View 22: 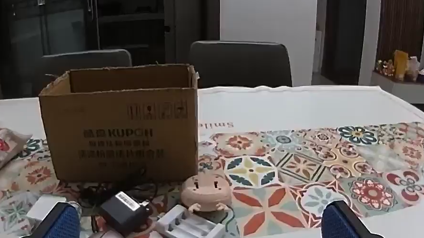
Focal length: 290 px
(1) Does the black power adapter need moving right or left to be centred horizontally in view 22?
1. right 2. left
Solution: 1. right
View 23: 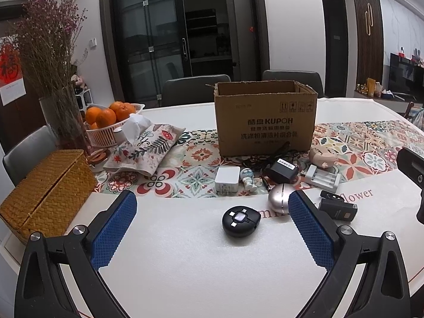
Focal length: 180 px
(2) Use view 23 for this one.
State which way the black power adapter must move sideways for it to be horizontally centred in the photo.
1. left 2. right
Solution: 1. left
